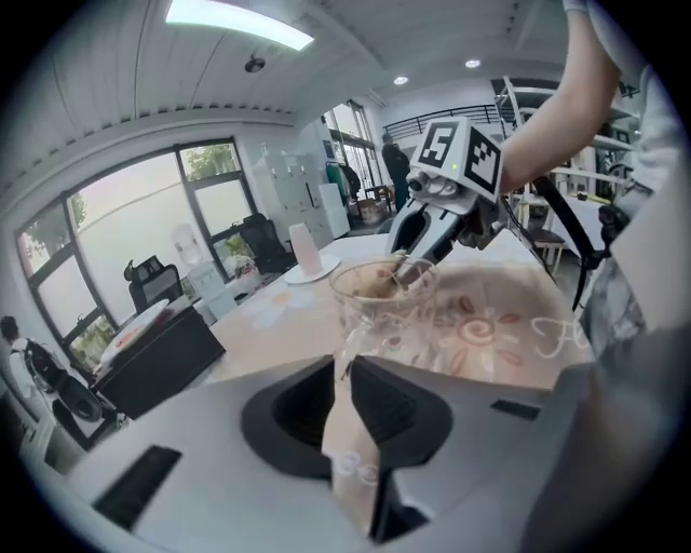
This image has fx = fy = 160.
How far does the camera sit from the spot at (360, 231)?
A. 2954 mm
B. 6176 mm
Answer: A. 2954 mm
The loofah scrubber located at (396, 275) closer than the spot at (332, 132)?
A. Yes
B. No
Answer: A. Yes
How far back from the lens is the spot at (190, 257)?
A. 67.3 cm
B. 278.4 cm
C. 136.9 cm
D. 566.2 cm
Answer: C. 136.9 cm
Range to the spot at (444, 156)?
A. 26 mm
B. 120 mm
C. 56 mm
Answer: B. 120 mm
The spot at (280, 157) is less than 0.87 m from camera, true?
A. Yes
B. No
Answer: B. No
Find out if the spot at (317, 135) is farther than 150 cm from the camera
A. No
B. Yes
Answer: B. Yes
